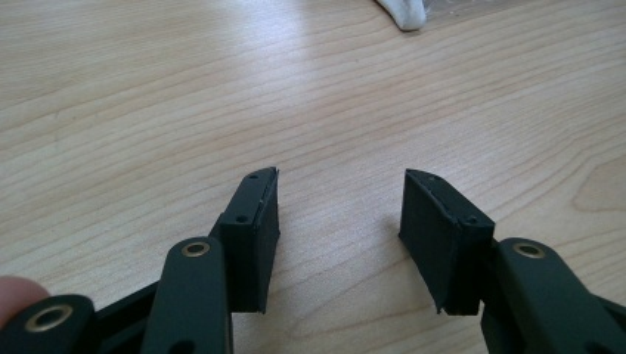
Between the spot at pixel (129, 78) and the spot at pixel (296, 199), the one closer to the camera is the spot at pixel (296, 199).
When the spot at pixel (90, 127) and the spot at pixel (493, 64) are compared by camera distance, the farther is the spot at pixel (493, 64).
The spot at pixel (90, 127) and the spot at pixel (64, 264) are six centimetres apart.
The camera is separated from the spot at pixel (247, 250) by seven centimetres.
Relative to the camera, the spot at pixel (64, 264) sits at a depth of ten centimetres.
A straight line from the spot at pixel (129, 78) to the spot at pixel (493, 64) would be seventeen centimetres long.
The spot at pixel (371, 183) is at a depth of twelve centimetres.
